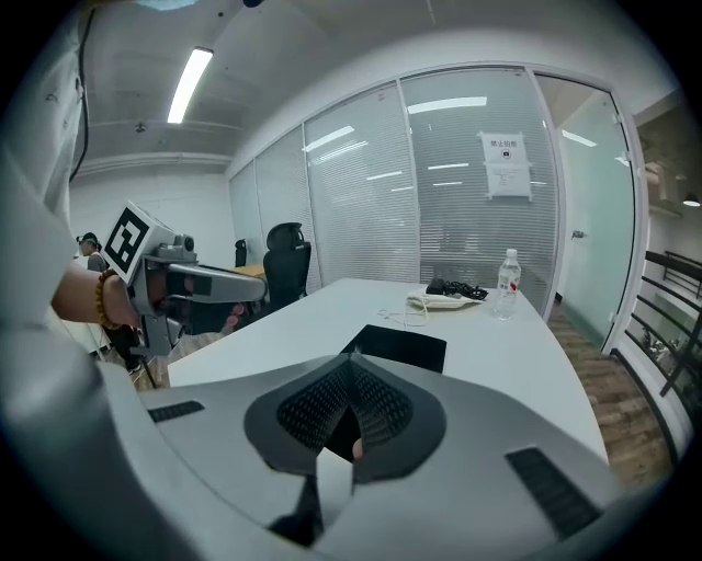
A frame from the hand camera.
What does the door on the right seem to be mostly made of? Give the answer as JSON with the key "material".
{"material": "glass"}

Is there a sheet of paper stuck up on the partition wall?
Yes, a white sheet with printing on it is stuck to the partition.

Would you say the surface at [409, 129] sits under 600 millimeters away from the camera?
no

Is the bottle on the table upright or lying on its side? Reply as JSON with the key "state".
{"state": "upright"}

